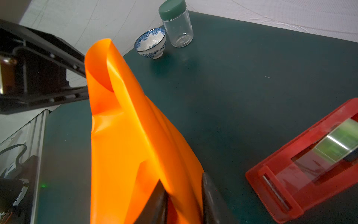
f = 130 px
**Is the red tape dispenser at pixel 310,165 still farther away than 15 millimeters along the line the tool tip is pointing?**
Yes

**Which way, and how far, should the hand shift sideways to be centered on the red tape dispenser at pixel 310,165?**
Right: 13.5 centimeters

